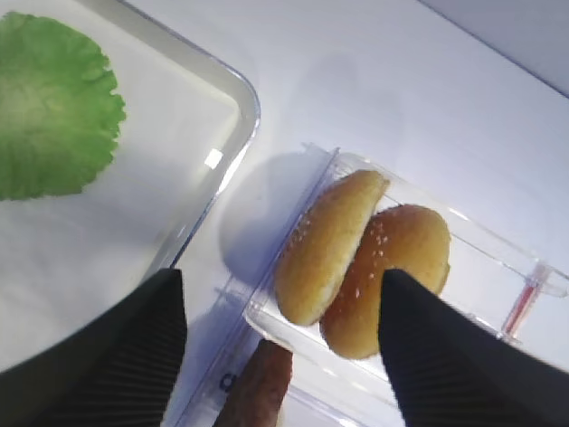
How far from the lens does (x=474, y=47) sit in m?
0.308

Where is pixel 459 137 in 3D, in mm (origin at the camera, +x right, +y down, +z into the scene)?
(122, -54, 309)

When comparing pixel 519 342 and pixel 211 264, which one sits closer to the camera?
pixel 211 264

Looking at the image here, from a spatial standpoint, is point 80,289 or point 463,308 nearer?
point 80,289

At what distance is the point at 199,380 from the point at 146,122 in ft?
0.564

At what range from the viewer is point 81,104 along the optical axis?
10.96 inches

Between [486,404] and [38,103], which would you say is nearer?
[486,404]

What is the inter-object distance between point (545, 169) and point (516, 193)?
0.027 m

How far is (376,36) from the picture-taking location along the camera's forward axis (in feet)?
0.988

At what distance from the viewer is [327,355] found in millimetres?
303

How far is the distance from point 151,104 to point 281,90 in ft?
0.281

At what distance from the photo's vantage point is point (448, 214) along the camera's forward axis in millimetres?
309

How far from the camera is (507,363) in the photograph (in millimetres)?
74

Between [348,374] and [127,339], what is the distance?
24.9 centimetres

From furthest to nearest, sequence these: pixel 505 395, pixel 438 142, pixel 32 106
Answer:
pixel 438 142
pixel 32 106
pixel 505 395

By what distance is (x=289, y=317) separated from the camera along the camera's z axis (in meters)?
0.231

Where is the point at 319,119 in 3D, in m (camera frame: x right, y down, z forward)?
(0.024, -0.064, 0.299)

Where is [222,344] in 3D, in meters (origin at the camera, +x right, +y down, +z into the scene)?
(-0.041, 0.086, 0.296)

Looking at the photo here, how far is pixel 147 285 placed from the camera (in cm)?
10.6

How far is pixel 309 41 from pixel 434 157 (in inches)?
4.63

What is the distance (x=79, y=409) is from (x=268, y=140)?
24.6 cm

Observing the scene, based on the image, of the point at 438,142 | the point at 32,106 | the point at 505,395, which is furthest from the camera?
the point at 438,142

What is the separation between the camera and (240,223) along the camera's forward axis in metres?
0.295
